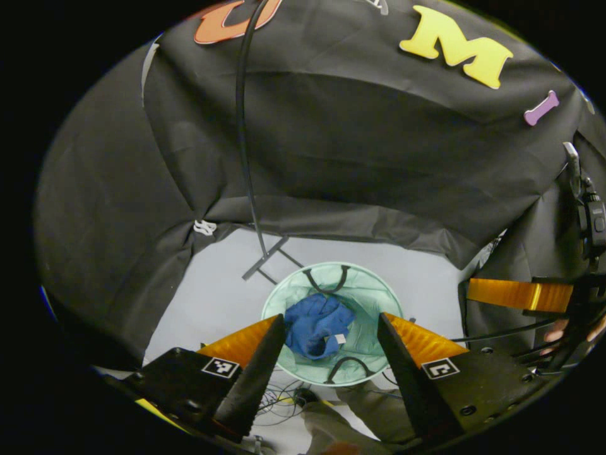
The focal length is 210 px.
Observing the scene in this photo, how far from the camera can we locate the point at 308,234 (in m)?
0.983

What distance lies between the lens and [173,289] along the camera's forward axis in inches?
33.42

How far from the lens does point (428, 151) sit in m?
0.473

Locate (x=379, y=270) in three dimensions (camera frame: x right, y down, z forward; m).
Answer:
(0.381, 0.246, 0.940)

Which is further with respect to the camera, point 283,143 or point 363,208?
point 363,208

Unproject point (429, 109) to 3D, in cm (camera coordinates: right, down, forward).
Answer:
(30.5, -35.1, 35.6)

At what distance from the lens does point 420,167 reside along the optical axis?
531mm

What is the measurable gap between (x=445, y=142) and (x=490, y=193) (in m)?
0.380

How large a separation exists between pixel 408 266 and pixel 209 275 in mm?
1033

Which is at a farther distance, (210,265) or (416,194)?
(210,265)

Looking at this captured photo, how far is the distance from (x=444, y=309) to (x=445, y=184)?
2.453 feet

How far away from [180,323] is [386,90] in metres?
1.279

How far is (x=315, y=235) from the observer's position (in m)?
1.001

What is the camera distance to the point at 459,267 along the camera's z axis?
91.1 cm

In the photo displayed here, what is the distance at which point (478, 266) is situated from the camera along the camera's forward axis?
86.7cm

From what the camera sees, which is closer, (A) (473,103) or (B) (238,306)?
(A) (473,103)

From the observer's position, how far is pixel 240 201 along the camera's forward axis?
85.5 centimetres
